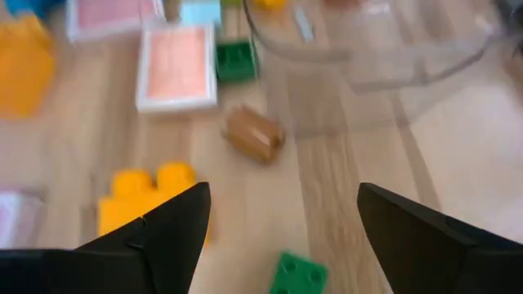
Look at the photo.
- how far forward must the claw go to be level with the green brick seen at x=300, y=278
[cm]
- The green brick seen at x=300, y=278 is 3.3 cm ahead.
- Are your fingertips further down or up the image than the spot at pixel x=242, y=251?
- In the image, the fingertips appear further up.
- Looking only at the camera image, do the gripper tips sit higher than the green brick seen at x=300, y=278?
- Yes.
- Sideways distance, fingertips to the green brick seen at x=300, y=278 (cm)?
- It's 1.3 cm to the right.
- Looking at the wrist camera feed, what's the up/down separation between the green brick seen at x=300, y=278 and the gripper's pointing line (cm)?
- Nudge it 7.8 cm down.
